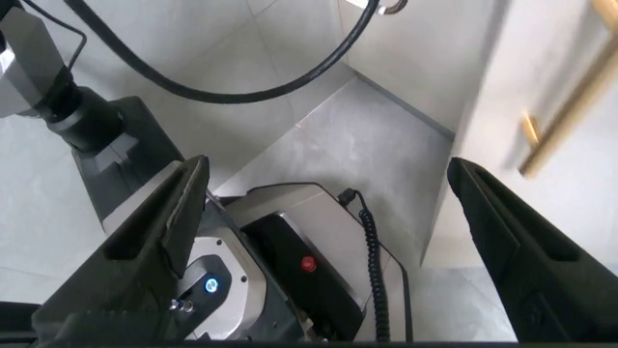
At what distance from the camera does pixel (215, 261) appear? 57.9 cm
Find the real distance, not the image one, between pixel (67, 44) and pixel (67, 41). 0.7 cm
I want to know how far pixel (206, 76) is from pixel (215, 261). 40.8 cm
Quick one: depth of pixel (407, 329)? 68.1 cm
